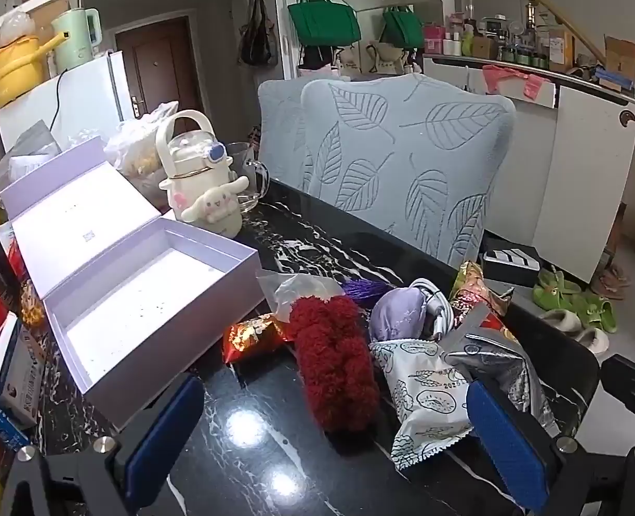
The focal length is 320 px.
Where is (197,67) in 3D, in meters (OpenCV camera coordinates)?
(-1.446, -2.303, 3.150)

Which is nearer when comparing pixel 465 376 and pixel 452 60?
pixel 465 376

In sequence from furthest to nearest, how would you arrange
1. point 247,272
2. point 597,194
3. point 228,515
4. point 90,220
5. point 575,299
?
1. point 575,299
2. point 597,194
3. point 90,220
4. point 247,272
5. point 228,515

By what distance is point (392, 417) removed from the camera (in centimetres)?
21.6

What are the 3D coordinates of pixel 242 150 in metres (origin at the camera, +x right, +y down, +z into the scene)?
(-0.127, -0.183, 0.512)

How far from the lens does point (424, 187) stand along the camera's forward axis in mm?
502

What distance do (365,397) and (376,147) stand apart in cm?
48.8

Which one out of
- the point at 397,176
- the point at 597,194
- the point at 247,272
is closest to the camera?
the point at 247,272

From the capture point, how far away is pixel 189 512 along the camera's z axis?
6.36 inches

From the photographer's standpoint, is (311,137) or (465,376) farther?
(311,137)

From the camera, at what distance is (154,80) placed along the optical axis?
303.0 centimetres

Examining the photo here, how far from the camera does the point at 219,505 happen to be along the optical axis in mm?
168

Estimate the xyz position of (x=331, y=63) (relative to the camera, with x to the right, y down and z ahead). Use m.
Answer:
(0.076, -1.281, 1.817)

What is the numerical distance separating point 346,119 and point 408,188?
0.199 metres

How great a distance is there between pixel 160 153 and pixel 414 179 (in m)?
0.396

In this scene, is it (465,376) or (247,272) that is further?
(247,272)

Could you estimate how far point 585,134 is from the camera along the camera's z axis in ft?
3.075

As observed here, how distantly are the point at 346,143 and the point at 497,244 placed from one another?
119.3cm

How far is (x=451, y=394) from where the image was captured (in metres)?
0.181

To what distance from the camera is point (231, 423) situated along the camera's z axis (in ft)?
0.742

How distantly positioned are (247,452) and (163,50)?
4.193 m

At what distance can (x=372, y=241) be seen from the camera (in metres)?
0.423

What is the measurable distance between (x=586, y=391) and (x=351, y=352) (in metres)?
0.231
